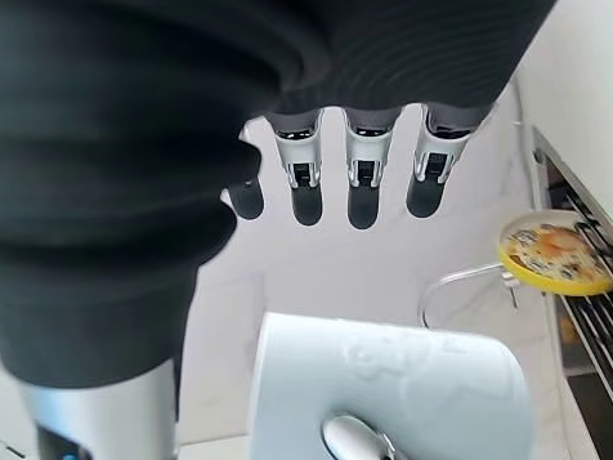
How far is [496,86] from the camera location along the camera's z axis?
0.094m

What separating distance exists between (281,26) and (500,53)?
45 millimetres

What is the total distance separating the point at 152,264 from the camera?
64 mm

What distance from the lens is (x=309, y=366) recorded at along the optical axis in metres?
0.216

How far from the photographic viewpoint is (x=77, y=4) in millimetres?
47

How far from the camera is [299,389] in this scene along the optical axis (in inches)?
8.35

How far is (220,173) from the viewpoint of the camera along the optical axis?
66 millimetres

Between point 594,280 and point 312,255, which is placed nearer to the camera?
point 594,280

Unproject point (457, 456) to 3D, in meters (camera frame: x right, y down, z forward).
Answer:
(0.081, 0.121, 0.202)

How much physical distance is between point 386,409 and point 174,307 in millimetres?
171

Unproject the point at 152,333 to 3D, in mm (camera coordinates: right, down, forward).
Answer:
(-29, 19, 75)

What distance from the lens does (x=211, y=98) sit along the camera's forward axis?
60 mm

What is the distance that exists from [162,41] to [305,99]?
0.042m

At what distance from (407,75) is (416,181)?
9.7cm

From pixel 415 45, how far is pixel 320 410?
0.619ft

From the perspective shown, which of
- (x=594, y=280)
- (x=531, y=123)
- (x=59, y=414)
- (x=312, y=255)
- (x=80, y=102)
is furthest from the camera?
(x=312, y=255)

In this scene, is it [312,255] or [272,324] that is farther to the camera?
[312,255]

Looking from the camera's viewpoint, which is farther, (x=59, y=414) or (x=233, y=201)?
(x=233, y=201)

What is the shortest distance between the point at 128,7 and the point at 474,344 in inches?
9.05

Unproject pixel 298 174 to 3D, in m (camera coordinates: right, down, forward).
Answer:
(-0.003, -0.023, 0.174)

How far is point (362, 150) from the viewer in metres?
0.160

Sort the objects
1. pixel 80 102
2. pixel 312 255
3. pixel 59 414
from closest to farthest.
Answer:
pixel 80 102 → pixel 59 414 → pixel 312 255

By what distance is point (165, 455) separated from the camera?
0.341 feet
